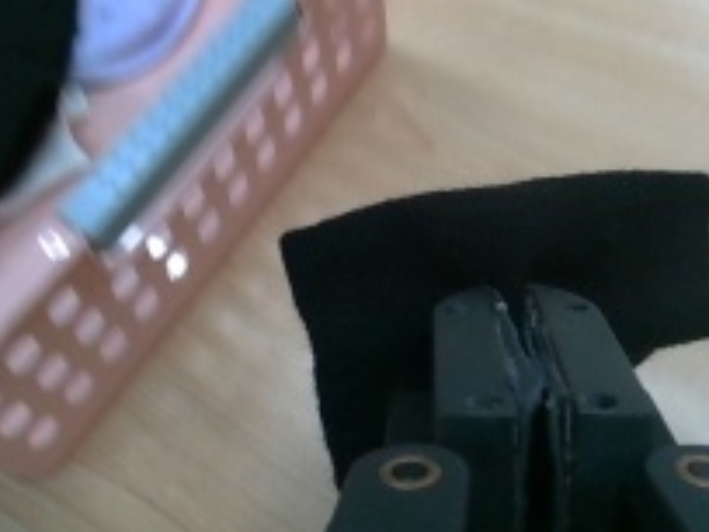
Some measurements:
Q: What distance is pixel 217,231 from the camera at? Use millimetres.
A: around 245 mm
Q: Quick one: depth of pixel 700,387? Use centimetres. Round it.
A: around 22 cm
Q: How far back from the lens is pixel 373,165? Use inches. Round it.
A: around 11 in
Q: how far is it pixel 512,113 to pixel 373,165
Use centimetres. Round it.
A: around 5 cm
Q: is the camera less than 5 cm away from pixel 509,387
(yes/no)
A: no
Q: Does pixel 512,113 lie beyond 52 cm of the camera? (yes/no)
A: no
